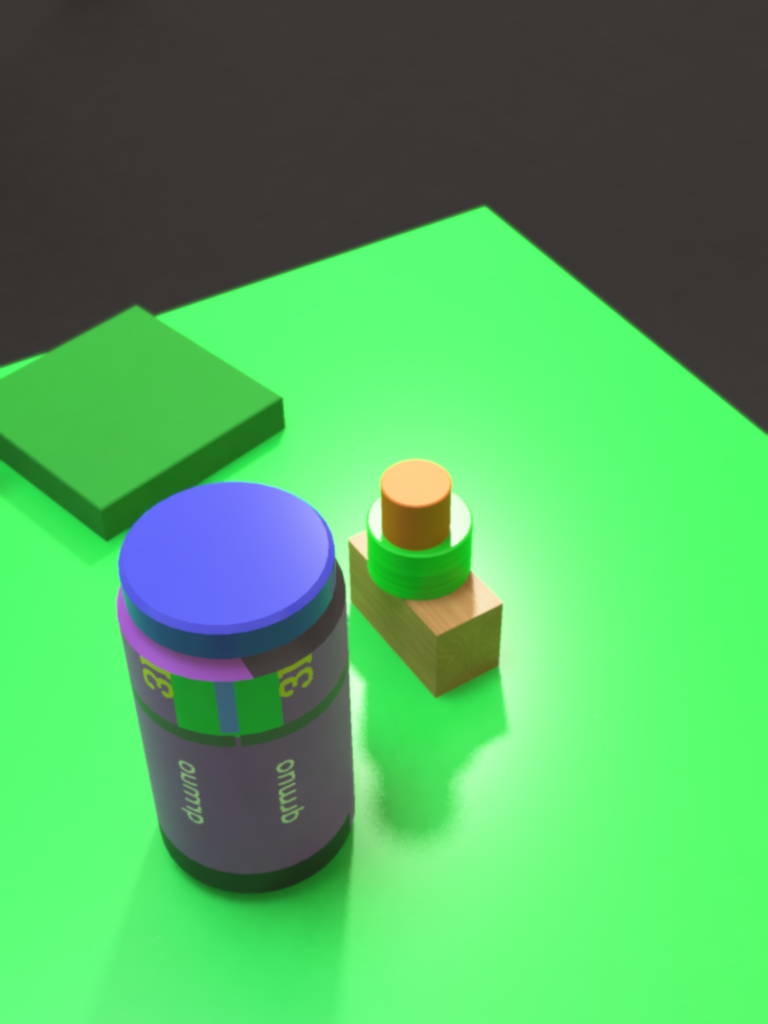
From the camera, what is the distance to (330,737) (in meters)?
0.488

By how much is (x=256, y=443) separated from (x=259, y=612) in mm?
282

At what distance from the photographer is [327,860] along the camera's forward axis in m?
0.530

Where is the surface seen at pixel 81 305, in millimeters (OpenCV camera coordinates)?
(-451, -308, 2173)

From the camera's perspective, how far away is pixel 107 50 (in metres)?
2.791

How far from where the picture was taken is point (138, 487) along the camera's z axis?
0.662m

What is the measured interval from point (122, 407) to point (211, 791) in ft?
0.890

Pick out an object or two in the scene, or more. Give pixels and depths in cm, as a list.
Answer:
- cylinder [416,505]: 55.1 cm
- block [431,628]: 57.3 cm

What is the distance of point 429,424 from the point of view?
0.724 metres

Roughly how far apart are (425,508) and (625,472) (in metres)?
0.176

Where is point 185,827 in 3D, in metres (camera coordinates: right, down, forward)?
(-0.069, 0.110, 0.506)

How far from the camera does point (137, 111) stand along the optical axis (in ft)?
8.569

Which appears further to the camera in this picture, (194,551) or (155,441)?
(155,441)

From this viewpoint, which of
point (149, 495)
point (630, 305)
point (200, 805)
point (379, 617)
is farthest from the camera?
point (630, 305)

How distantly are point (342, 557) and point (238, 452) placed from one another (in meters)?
0.085

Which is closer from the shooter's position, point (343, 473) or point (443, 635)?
point (443, 635)

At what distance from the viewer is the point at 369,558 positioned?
1.928ft

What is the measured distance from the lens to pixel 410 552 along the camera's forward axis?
567 millimetres
